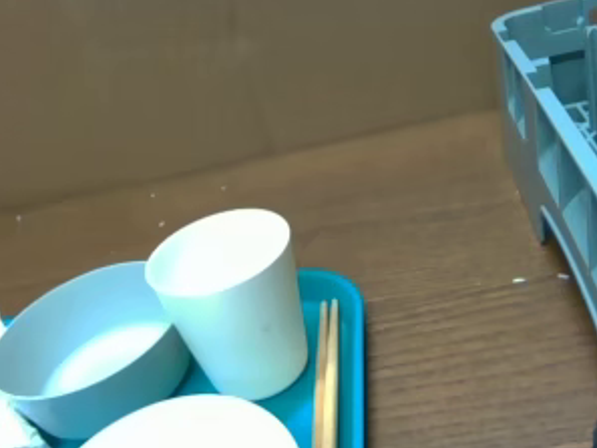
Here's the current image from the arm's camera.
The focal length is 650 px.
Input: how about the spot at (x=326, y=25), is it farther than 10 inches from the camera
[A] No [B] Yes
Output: B
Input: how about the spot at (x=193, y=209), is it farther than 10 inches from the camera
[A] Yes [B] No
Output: A
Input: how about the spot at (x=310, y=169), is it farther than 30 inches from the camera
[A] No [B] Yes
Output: A
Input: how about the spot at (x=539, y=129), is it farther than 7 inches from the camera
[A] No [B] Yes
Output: B
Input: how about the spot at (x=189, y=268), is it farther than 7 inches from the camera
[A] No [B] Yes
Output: B
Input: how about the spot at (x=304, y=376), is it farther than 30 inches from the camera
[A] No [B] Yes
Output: A
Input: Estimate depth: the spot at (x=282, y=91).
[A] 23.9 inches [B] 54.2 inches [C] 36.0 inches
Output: A
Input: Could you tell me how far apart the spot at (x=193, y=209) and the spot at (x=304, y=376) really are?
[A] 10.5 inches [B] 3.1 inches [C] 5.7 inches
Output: A
